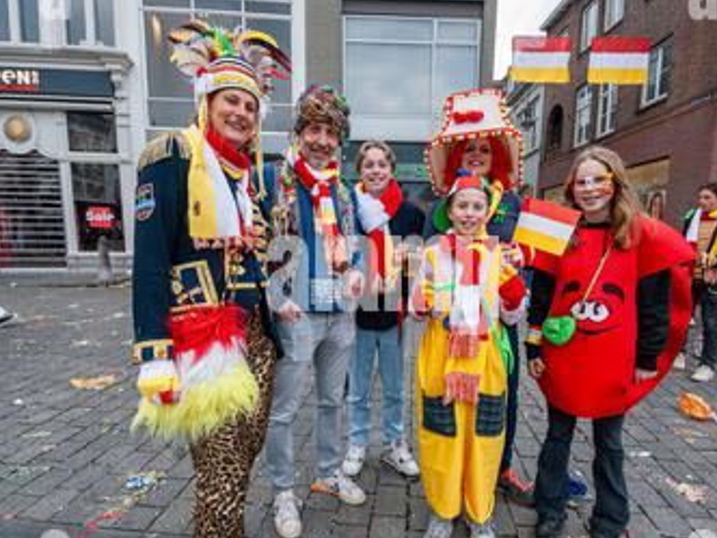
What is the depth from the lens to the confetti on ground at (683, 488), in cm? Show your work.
Edge pixels: (665, 482), (705, 493)
Physical span across the view ≈ 26.6 cm
Span in pixels = sqrt((705 - 665)^2 + (493 - 482)^2) = 41 px
Focal length ≈ 480 px
Depth = focal length * physical span / span in pixels = 480 * 26.6 / 41 = 311.4 cm
